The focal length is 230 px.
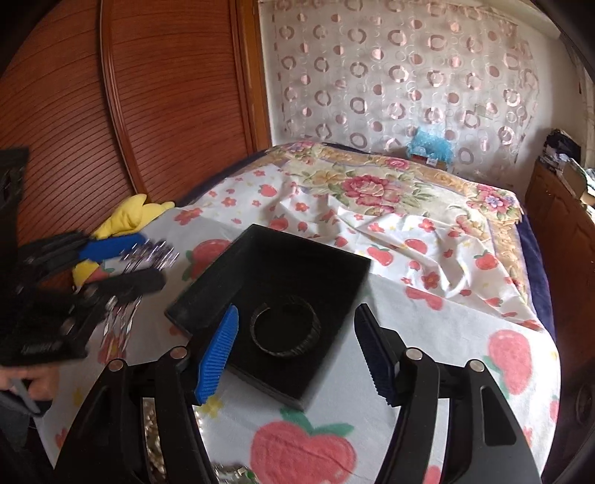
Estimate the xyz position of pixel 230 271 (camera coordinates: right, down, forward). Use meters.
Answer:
(-0.066, 0.020, 0.220)

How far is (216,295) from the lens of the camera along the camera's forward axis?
210mm

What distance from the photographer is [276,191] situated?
0.916 m

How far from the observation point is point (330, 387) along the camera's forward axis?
0.527 ft

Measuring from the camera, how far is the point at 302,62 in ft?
4.883

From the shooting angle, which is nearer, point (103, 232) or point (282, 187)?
point (103, 232)

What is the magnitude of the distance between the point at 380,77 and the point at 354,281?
1870mm

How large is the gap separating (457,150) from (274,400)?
1.995 metres

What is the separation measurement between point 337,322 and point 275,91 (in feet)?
7.411

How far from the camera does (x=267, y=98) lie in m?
1.875

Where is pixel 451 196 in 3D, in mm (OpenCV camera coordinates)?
(719, -255, 864)

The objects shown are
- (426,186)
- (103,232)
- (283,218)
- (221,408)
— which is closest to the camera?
(221,408)

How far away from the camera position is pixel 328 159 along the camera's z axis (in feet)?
3.832

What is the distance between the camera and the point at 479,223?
720 mm

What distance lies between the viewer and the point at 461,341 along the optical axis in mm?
168

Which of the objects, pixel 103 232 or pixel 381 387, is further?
pixel 103 232

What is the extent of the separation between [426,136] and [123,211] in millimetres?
1964

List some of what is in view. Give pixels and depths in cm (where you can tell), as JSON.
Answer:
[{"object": "black box", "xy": [275, 298], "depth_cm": 21.8}, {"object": "bangle", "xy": [285, 330]}]
